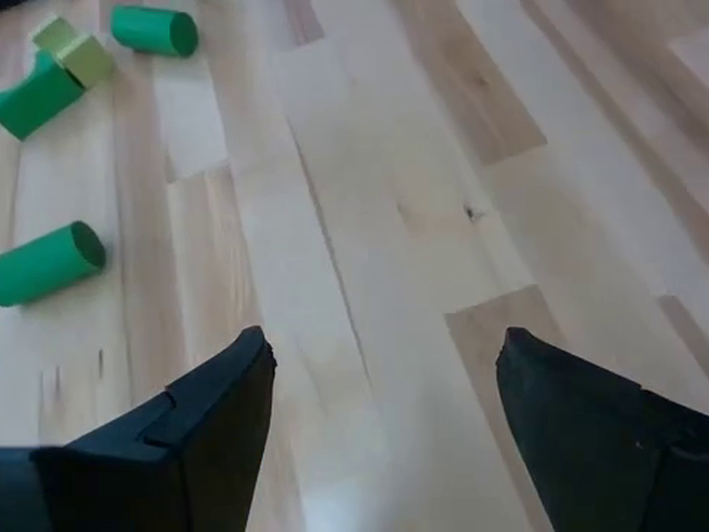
Operator: Tell me the width of the pale green block at (84, 58) in the real world. Round it.
Robot: 3cm
